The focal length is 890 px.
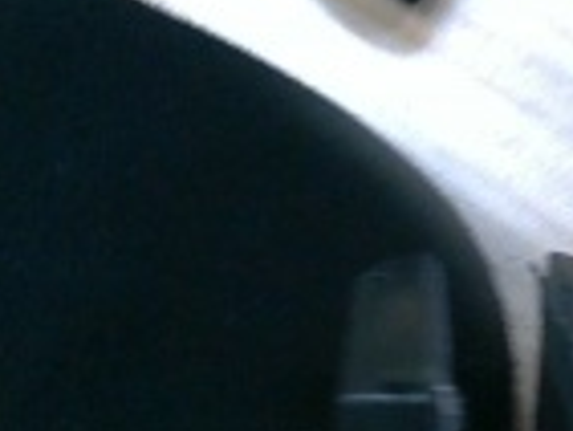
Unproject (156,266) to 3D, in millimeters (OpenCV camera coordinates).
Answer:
(-15, 6, 111)

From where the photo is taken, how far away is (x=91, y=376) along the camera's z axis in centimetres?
10.5

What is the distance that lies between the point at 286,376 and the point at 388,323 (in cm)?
2.1

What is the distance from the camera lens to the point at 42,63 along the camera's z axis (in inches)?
5.12

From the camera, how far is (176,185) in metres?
0.115

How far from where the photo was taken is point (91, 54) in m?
0.129

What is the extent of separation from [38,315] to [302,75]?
0.052 meters

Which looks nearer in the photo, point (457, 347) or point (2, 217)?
point (457, 347)

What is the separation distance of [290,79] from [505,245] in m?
0.041

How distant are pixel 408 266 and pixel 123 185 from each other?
0.040 meters

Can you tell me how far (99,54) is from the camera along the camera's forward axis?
0.421 ft

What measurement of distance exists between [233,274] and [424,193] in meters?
0.028

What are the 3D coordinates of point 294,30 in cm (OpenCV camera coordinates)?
(0.2, -2.8, 13.9)

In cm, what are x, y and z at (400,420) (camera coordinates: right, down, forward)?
(1.0, 1.7, 7.3)

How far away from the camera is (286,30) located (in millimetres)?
139

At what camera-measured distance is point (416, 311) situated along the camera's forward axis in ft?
0.284

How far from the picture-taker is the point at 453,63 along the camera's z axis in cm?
13.2

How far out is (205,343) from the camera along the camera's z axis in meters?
0.105
